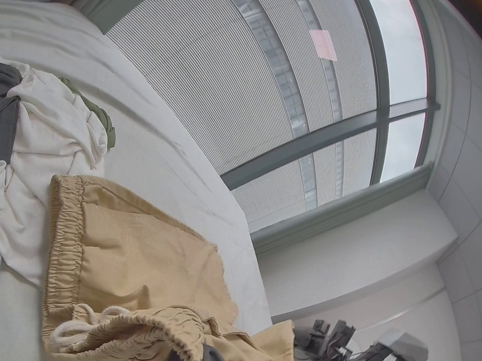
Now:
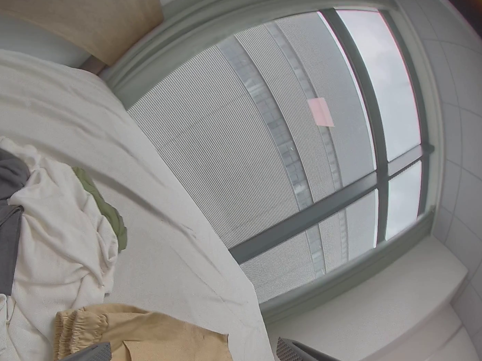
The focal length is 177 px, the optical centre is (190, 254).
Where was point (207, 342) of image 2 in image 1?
[197, 245]
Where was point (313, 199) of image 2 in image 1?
[310, 130]
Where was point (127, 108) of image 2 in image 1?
[105, 31]
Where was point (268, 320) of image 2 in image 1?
[256, 249]
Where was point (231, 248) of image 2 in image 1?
[222, 174]
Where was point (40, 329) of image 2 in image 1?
[37, 194]
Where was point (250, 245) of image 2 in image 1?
[240, 171]
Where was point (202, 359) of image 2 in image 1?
[194, 256]
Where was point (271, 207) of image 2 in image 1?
[264, 133]
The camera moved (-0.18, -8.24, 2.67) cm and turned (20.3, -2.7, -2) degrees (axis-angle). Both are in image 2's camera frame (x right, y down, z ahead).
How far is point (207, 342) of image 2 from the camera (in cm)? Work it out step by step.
Same point in image 1: (197, 245)
Lens distortion: too large to triangulate
Depth ~ 40.8 cm
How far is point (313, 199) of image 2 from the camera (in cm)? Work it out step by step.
Same point in image 1: (310, 130)
Lens distortion: too large to triangulate
Depth ~ 123.2 cm
